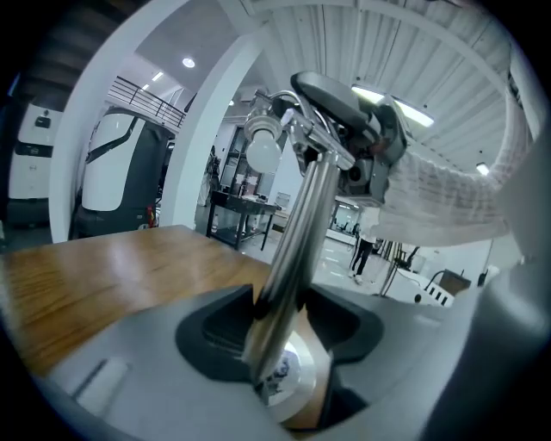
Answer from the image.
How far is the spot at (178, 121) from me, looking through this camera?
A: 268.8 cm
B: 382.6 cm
B
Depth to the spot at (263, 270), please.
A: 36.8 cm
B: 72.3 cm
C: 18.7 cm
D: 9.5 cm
A
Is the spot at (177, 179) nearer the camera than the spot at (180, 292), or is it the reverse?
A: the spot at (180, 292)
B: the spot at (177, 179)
A
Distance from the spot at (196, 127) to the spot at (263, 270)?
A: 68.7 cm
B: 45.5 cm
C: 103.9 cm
C
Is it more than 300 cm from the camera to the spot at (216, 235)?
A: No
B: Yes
A
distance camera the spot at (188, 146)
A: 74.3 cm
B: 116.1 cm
A
